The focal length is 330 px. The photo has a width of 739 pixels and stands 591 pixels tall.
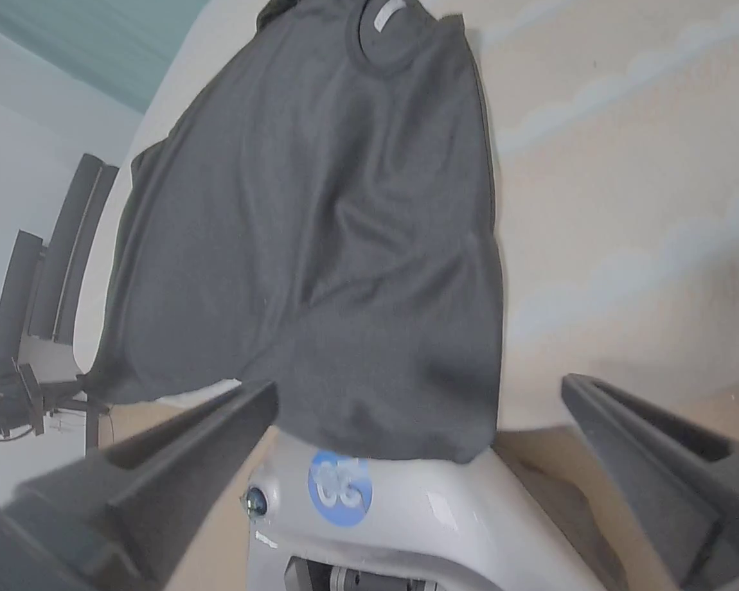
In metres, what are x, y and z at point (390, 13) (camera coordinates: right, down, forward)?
(0.011, -0.217, 0.199)

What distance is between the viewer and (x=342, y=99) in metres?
0.21

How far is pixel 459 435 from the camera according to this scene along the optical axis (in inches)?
5.31

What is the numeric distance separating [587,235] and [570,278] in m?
0.02

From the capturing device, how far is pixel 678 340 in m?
0.09

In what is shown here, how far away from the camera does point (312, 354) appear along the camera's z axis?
0.18 m

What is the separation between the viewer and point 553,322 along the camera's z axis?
11.5 centimetres

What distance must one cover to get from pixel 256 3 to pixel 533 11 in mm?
595

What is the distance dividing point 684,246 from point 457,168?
0.10 meters

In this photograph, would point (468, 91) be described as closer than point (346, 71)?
Yes

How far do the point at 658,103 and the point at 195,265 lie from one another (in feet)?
1.14

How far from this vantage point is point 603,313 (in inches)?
4.09

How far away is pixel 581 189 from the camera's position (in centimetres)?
10.9

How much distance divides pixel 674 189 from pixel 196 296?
32.9cm

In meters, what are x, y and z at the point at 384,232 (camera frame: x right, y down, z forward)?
(0.007, -0.030, 0.162)

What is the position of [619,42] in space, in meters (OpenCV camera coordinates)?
(0.116, -0.113, 0.098)

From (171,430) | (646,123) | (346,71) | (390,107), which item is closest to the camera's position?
(171,430)

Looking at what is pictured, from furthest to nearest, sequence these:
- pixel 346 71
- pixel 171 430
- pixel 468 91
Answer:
1. pixel 346 71
2. pixel 468 91
3. pixel 171 430

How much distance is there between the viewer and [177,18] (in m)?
1.32

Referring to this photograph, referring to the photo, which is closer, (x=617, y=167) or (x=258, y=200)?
(x=617, y=167)

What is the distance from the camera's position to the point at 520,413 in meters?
0.13

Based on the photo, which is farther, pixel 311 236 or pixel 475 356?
pixel 311 236

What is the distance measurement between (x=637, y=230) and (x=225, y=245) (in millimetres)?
271
